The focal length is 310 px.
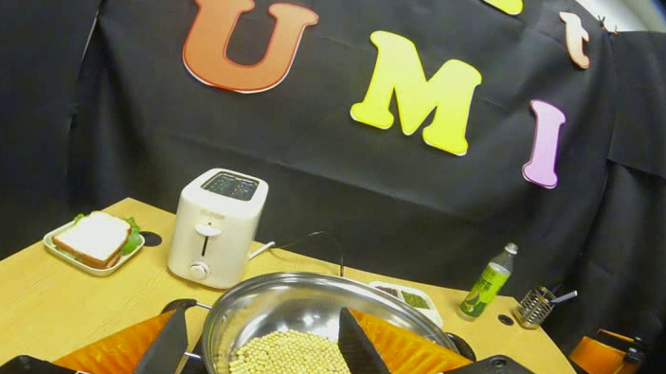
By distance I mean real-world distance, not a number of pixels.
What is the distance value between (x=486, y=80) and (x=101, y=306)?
40.32 inches

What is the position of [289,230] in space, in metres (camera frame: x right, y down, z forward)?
(-0.107, 0.125, 0.748)

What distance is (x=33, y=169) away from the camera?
432 mm

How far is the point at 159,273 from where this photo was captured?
0.399 m

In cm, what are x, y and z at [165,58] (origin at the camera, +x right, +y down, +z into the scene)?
(-38.5, -35.8, 58.3)

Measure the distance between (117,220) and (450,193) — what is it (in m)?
0.784

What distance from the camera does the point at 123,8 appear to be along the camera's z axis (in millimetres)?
512

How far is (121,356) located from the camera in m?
0.074

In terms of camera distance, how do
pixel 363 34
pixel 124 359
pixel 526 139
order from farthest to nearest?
pixel 526 139
pixel 363 34
pixel 124 359

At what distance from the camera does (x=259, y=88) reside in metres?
0.662

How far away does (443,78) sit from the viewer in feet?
2.425

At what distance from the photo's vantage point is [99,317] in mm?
251

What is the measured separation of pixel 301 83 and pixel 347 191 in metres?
0.317

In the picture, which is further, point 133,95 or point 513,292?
point 513,292

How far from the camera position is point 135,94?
587mm

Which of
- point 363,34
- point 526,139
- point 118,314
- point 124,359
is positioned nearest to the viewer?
point 124,359

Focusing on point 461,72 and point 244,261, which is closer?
point 244,261

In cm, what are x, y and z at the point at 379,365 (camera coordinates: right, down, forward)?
(2.1, 7.3, 9.3)

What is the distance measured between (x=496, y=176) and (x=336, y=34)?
2.009ft

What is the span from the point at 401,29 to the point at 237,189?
0.624 meters

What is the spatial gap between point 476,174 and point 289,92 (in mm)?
558

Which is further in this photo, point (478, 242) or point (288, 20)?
point (478, 242)

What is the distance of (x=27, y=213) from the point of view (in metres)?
0.431
